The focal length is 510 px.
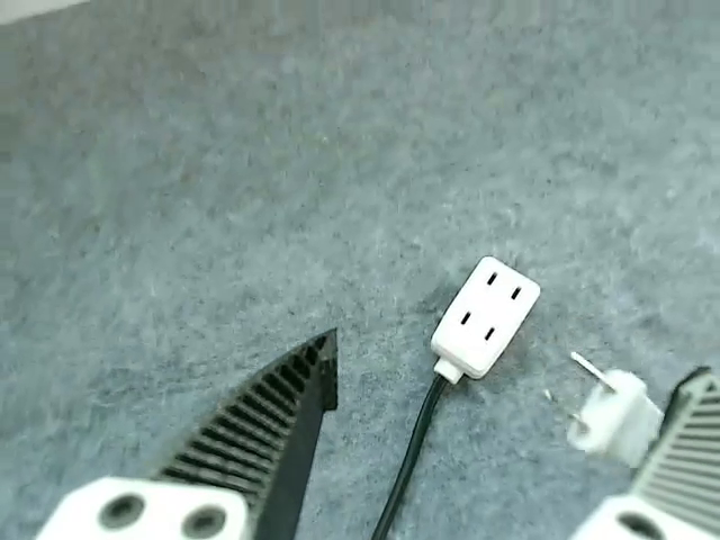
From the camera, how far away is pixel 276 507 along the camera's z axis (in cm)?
8.5

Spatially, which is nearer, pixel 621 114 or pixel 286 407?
pixel 286 407

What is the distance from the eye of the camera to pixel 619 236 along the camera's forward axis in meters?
0.252

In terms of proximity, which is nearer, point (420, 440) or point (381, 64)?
point (420, 440)

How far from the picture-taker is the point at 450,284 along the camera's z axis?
248mm

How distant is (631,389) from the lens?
13.6cm

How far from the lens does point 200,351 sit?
0.245 m

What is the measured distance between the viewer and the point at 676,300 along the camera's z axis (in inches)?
9.30

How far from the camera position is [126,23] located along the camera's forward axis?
35.0 centimetres

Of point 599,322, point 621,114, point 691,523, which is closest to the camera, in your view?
point 691,523

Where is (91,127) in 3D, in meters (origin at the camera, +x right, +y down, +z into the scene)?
(-0.164, -0.087, 0.312)

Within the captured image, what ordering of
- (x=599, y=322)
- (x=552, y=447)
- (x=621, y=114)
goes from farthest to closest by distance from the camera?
1. (x=621, y=114)
2. (x=599, y=322)
3. (x=552, y=447)

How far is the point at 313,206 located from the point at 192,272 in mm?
72

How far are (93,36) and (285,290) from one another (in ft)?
0.789

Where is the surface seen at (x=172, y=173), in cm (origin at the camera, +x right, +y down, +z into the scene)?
(-10.7, -5.5, 29.2)

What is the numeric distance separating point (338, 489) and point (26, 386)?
0.520 feet

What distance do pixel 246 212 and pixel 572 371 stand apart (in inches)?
7.10

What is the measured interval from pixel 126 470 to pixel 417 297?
6.00 inches

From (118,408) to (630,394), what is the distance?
0.212 meters

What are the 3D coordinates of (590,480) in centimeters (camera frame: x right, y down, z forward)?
(9.4, 8.6, 20.9)

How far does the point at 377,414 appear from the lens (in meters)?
0.226

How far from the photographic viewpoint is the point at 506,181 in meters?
0.271

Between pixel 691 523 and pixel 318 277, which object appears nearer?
pixel 691 523
